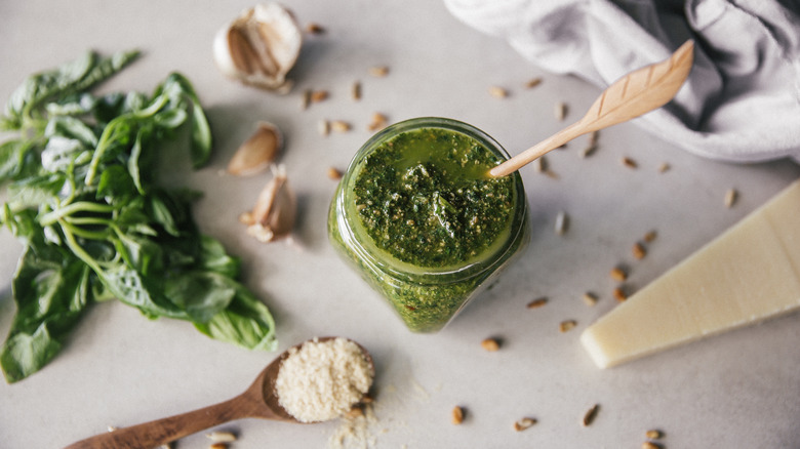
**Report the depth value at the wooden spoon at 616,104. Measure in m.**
0.245 metres

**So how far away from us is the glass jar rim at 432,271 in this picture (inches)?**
11.2 inches

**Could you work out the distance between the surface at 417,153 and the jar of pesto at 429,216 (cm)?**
2.8 centimetres

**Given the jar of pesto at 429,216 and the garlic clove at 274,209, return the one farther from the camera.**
The garlic clove

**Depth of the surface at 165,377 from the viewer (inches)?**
14.6 inches

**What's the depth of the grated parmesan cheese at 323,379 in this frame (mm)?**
350 millimetres

